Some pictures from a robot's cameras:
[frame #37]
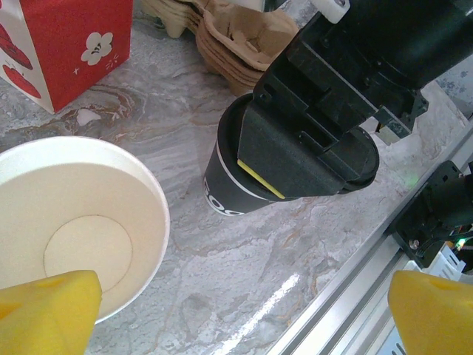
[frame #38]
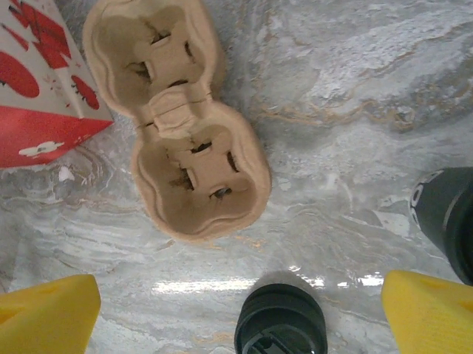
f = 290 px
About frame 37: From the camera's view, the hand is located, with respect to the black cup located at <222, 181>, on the right.
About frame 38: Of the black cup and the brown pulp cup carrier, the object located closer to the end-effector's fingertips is the black cup.
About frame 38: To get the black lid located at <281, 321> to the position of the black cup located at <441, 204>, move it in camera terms 94 mm to the right, 112 mm up and 71 mm back.
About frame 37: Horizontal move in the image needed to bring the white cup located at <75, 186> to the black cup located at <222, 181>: right.
